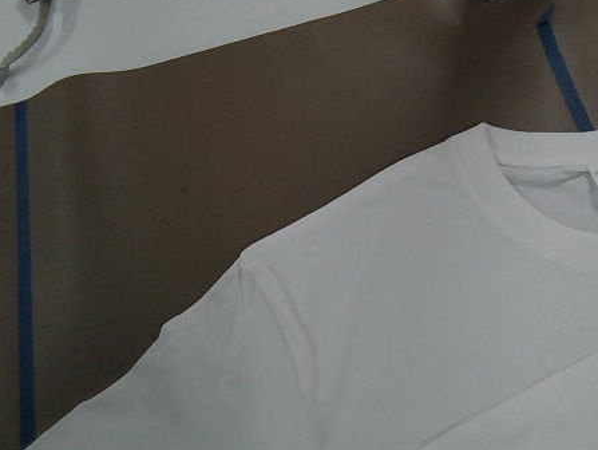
deeper of pixel column 567, row 275 and pixel column 403, row 123: pixel column 403, row 123
closer one (pixel column 177, row 405, pixel column 218, row 133): pixel column 177, row 405
range to pixel column 448, row 145 (centimeters): 42.1
distance camera to pixel column 337, row 267 (centimeters): 40.1
lens-to-pixel column 375, row 405 distance (centimeters): 36.3
